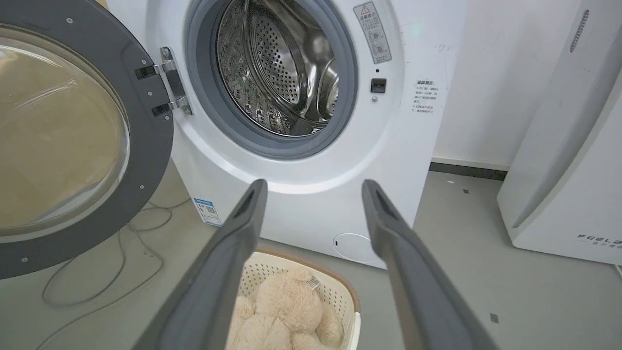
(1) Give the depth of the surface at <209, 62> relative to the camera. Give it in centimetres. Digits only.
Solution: 49.4
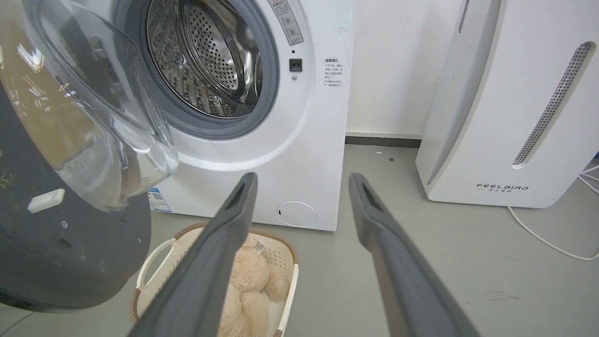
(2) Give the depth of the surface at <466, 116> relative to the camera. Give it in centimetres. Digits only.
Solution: 58.8
